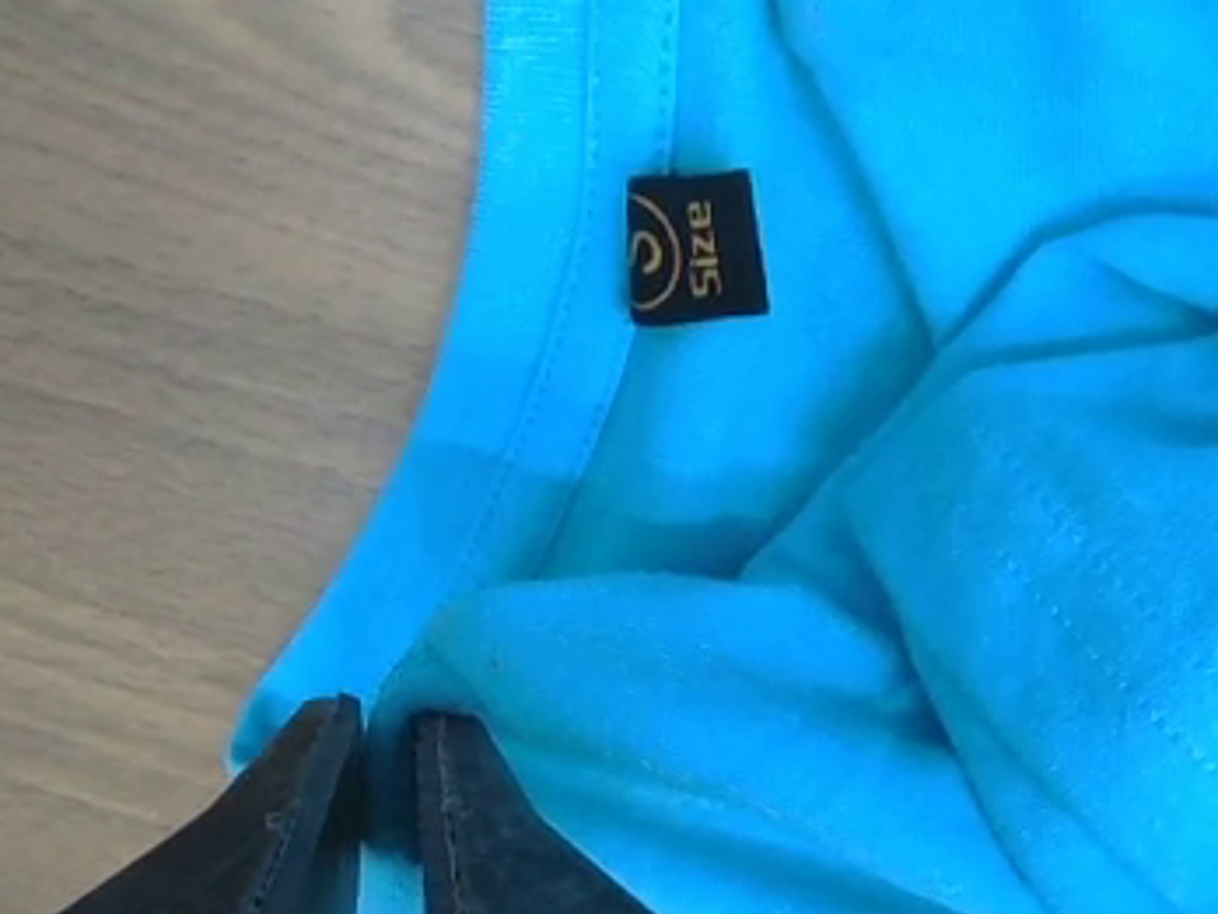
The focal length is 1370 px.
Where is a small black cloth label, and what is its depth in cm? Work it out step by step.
Pixel: (691, 225)
Endpoints: (693, 178), (700, 321)
Span in the image = √((700 − 693)² + (321 − 178)²) = 143 px
True span ≈ 1.5 cm
Distance = focal length × true span ÷ span in the image = 1370 × 1.5 ÷ 143 = 14.4 cm
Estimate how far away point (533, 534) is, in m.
0.171
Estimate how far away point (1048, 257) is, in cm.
14.2
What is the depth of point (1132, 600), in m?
0.143
